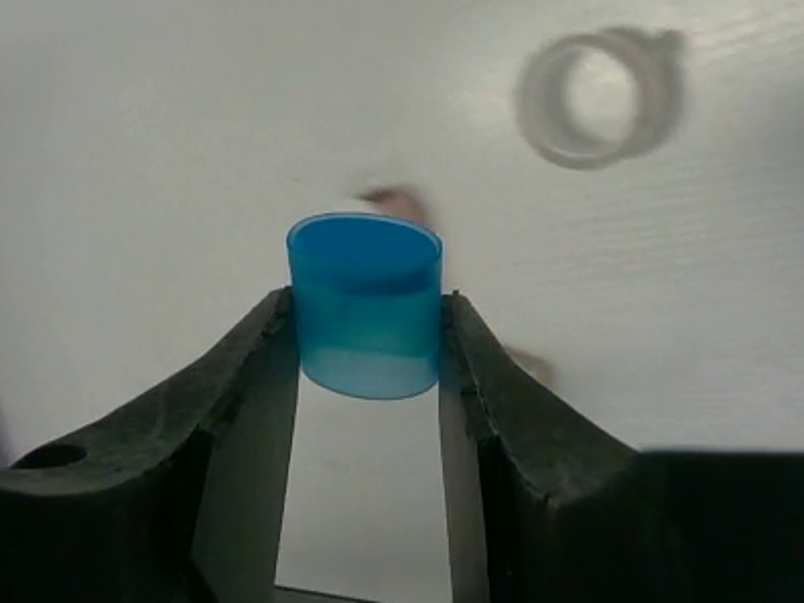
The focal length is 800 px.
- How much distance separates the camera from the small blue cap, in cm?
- Around 13.6 cm
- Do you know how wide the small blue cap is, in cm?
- Around 2.6 cm
